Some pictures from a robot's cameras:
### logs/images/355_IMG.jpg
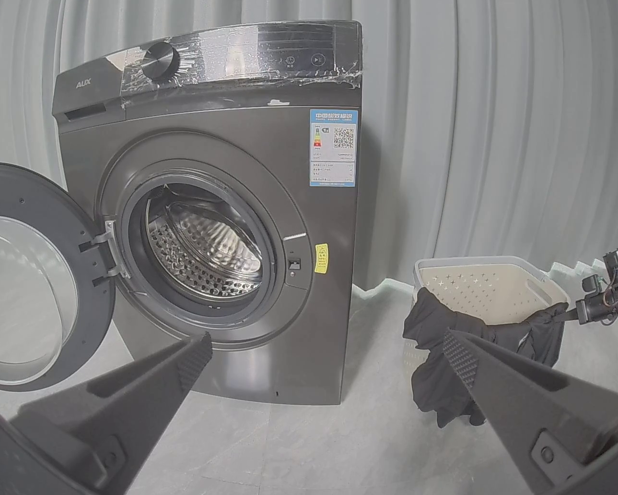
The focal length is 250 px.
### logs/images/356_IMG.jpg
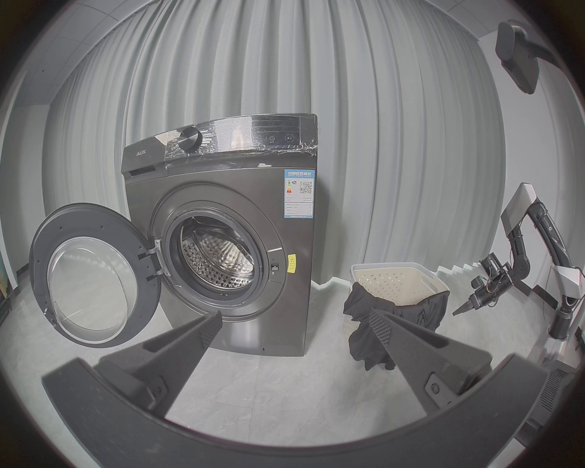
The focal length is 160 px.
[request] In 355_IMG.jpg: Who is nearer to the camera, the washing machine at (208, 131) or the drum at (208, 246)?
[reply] The washing machine is nearer.
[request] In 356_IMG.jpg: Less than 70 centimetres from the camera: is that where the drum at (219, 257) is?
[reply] yes
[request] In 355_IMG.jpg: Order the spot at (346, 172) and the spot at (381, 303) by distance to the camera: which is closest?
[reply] The spot at (346, 172) is the nearer one.
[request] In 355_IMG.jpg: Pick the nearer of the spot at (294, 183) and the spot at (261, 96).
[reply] The spot at (261, 96) is nearer the lens.
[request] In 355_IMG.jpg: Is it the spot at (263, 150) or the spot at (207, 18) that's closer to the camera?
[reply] The spot at (263, 150), by the look of it.
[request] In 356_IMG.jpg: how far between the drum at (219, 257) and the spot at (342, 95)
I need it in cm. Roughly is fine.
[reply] Looks like 105 centimetres.
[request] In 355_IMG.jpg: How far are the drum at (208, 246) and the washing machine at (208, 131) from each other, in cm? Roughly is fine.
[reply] Best guess: 27 centimetres.
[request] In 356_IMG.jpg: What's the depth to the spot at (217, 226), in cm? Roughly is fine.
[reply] The camera is 45 centimetres from the spot at (217, 226).
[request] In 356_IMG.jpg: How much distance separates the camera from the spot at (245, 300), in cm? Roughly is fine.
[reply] The camera is 47 centimetres from the spot at (245, 300).
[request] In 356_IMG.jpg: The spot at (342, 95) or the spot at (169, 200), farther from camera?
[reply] The spot at (342, 95) is the farther one.
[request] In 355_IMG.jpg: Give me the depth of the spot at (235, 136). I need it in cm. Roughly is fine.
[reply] 34 centimetres from the camera.
